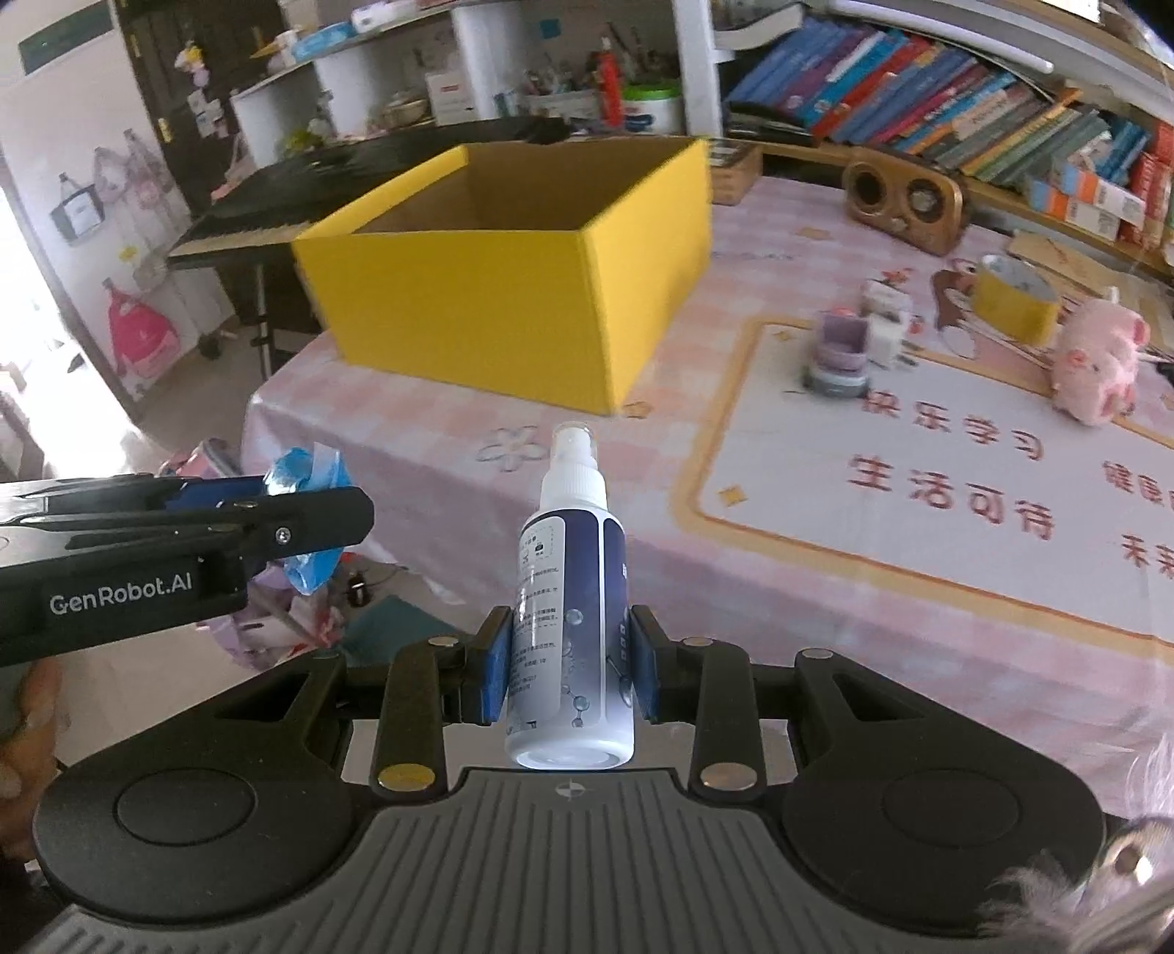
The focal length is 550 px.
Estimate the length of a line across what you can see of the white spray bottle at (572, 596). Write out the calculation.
Physical span ≈ 2.6 cm
Opposite edges: (517, 596), (626, 596)
Apparent span = 626 - 517 = 109 px
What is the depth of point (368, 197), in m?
0.373
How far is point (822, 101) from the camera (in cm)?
54.2
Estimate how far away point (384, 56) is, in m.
0.917
